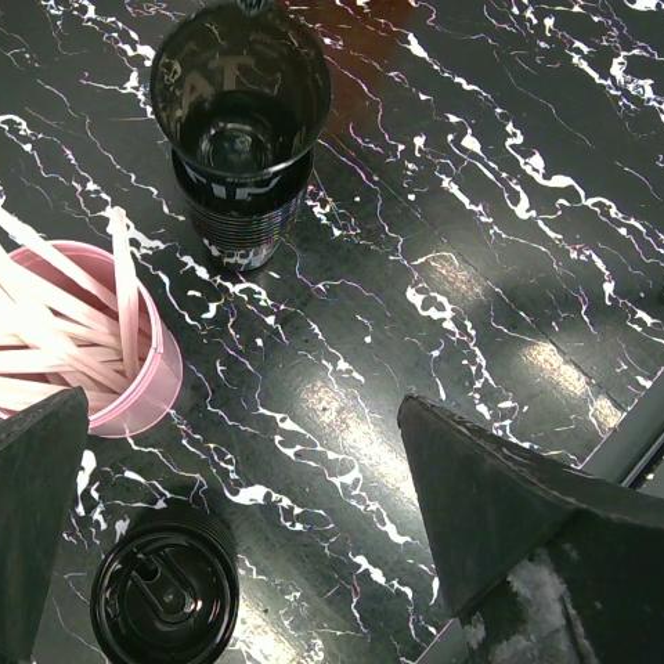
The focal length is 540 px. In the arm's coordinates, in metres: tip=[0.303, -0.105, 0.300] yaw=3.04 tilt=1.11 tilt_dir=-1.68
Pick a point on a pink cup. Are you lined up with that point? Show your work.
Pink cup: pixel (143, 394)
Where the gripper would land if lowered straight down: (238, 447)
Gap right in the image ≈ -0.058 m
Gap up in the image ≈ 0.025 m
Image right, in the arm's axes = (cos(yaw), sin(yaw)) = (cos(3.04), sin(3.04)) = (-0.995, 0.101)
Image up, in the arm's axes = (-sin(yaw), cos(yaw)) = (-0.101, -0.995)
Move = gap right × image right + gap up × image up = -0.058 × (-0.995, 0.101) + 0.025 × (-0.101, -0.995) = (0.055, -0.031) m
Target = tip + move = (0.303, -0.105) + (0.055, -0.031) = (0.358, -0.136) m
Length of the move = √(0.055² + (-0.031)²) = 0.063 m
Lined up (within 0.02 m)? 0.063 ≥ 0.02, so no
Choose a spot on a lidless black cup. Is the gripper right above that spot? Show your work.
Lidless black cup: pixel (241, 86)
Where the gripper would land if lowered straight down: (238, 447)
Gap right in the image ≈ -0.005 m
Gap up in the image ≈ 0.194 m
Image right, in the arm's axes = (cos(yaw), sin(yaw)) = (cos(3.04), sin(3.04)) = (-0.995, 0.101)
Image up, in the arm's axes = (-sin(yaw), cos(yaw)) = (-0.101, -0.995)
Move = gap right × image right + gap up × image up = -0.005 × (-0.995, 0.101) + 0.194 × (-0.101, -0.995) = (-0.015, -0.194) m
Target = tip + move = (0.303, -0.105) + (-0.015, -0.194) = (0.288, -0.299) m
Length of the move = √((-0.015)² + (-0.194)²) = 0.195 m
Lined up (within 0.02 m)? 0.195 ≥ 0.02, so no
